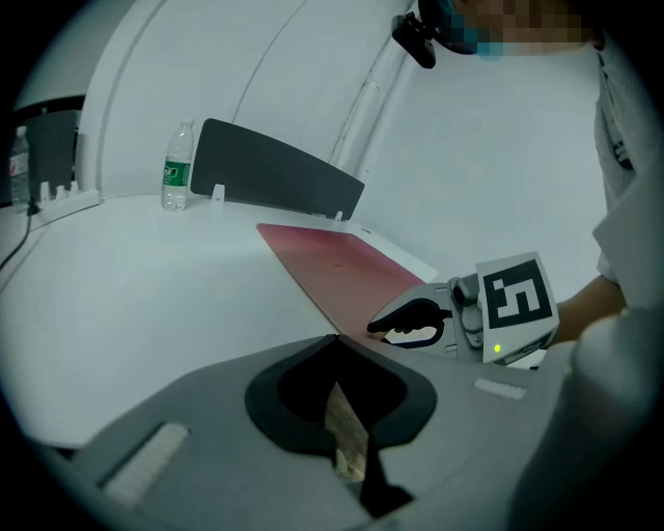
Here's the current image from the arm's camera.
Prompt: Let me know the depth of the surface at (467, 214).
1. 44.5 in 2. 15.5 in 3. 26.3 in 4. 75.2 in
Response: 3.

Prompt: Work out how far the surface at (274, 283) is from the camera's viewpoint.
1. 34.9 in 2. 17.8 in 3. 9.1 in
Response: 3.

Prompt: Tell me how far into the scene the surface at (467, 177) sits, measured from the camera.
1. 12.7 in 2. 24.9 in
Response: 2.

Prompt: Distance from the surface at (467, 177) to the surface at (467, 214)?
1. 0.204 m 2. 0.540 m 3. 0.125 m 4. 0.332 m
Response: 1.

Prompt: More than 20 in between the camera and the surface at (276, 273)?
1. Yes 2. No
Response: 2.

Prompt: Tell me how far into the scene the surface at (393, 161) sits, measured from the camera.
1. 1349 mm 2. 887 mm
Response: 2.

